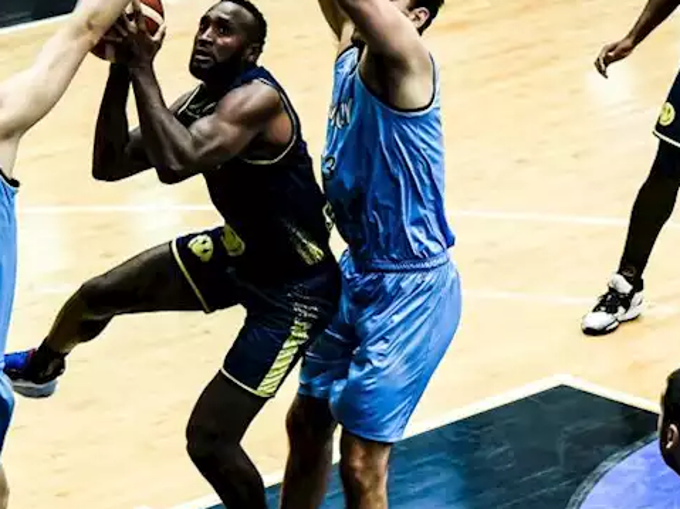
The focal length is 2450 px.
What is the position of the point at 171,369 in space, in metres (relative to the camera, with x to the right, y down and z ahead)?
(-0.61, 0.41, 8.79)

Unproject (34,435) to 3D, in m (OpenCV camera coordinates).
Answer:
(-1.02, 0.61, 8.22)

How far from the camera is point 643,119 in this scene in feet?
37.3

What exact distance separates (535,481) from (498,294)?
1773 mm

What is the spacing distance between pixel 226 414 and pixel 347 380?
0.36 m

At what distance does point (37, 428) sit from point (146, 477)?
564 mm

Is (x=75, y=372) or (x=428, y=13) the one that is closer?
(x=428, y=13)

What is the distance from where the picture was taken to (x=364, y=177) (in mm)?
6402

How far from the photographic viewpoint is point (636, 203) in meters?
9.03

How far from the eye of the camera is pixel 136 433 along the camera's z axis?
8.24 m

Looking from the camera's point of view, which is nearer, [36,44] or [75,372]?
[75,372]

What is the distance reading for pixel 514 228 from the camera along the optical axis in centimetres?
1008

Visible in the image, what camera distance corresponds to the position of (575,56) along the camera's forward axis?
12.3 metres

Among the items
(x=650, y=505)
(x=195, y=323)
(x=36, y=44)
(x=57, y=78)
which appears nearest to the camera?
(x=57, y=78)

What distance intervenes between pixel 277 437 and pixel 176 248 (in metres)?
1.47

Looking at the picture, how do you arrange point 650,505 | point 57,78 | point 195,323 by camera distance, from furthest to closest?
point 195,323
point 650,505
point 57,78

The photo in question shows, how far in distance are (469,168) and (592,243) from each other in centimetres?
100

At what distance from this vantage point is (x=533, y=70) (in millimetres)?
12104

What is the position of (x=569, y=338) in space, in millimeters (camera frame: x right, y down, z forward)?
(844, 307, 9024)

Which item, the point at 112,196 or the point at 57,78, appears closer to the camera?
the point at 57,78

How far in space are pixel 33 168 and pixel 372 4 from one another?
4.92m

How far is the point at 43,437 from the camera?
26.9 feet

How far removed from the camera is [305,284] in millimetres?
6596
